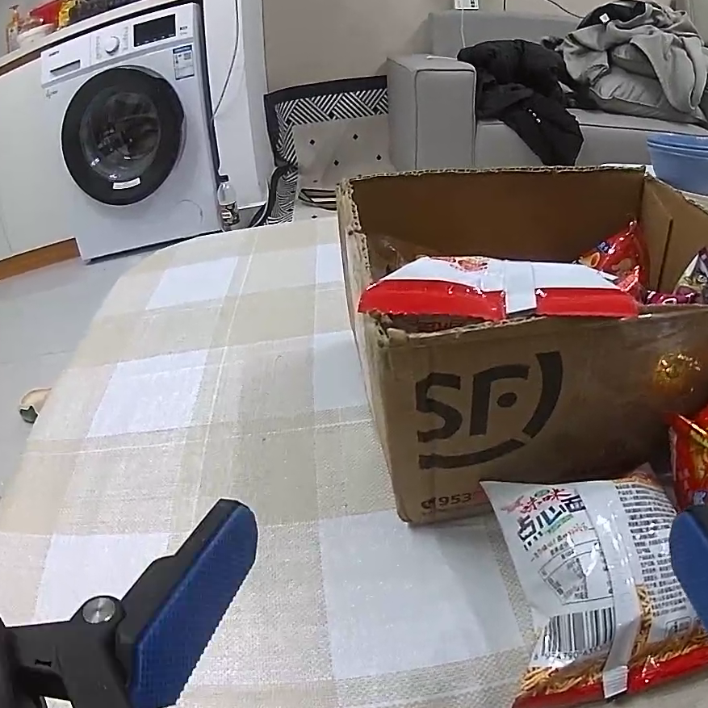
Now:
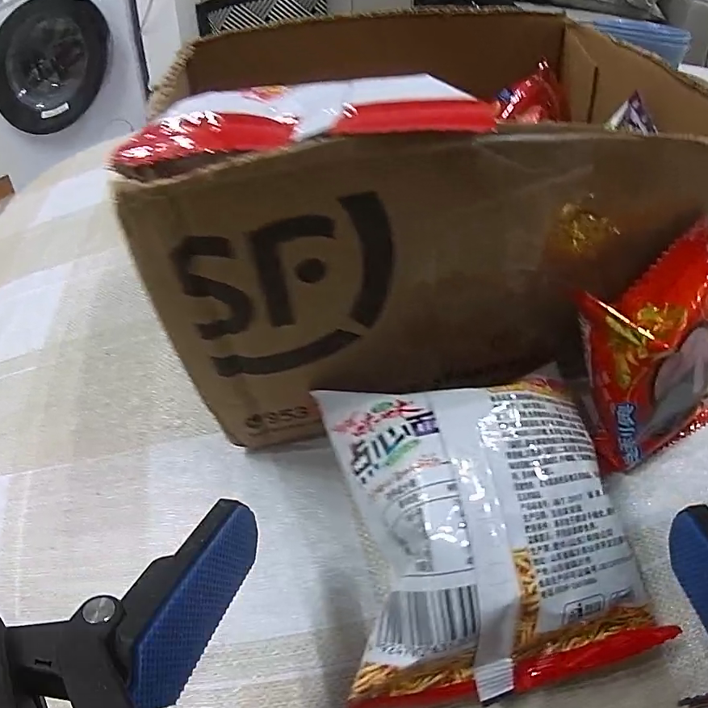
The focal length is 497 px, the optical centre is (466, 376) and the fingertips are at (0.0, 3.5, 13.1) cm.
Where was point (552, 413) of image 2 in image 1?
[653, 497]
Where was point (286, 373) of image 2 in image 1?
[466, 468]
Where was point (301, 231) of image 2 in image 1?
[508, 374]
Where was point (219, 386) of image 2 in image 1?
[414, 476]
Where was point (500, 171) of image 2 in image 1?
[631, 337]
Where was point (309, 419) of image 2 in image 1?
[470, 502]
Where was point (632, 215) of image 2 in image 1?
out of view
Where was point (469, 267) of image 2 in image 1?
[600, 399]
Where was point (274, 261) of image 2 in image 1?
[486, 392]
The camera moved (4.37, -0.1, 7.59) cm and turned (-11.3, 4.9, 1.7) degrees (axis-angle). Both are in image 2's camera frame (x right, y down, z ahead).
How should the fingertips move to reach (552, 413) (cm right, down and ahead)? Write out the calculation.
In image 1: (653, 497)
Lens distortion: too large to triangulate
Depth ≈ 16.6 cm
Right of the camera = (x − centre x) × depth ÷ focal length = (552 − 466) × 16.6 ÷ 497 = 2.9 cm
Down from the camera = (y − centre y) × depth ÷ focal length = (413 − 376) × 16.6 ÷ 497 = 1.2 cm
Offset = (right, down, depth) − fingertips = (2.9, 1.2, 16.6) − (0.0, 3.5, 13.1) = (2.9, -2.3, 3.5) cm
Is that point where the fingertips would close? no
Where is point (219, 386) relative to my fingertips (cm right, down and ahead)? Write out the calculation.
In image 1: (414, 476)
Lens distortion: too large to triangulate
Depth ≈ 15.9 cm
Right of the camera ≈ -8.7 cm
Down from the camera ≈ 0.4 cm
Offset = (right, down, depth) − fingertips = (-8.7, 0.4, 15.9) − (0.0, 3.5, 13.1) = (-8.7, -3.1, 2.8) cm
Is that point where the fingertips would close? no
